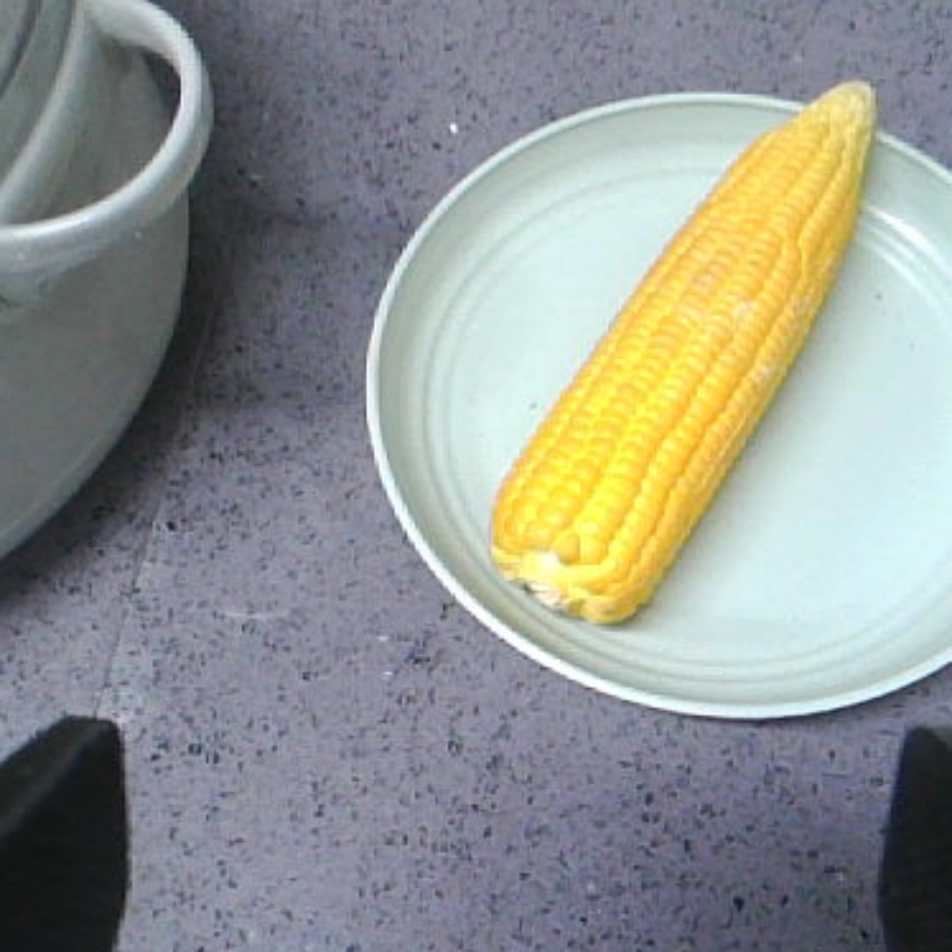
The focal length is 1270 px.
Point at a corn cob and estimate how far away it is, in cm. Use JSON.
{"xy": [602, 502], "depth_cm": 30.8}
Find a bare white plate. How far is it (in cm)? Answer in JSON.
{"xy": [894, 507], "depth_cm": 35.1}
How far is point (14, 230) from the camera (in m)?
0.258
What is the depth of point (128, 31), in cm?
28.1
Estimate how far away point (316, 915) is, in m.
0.319
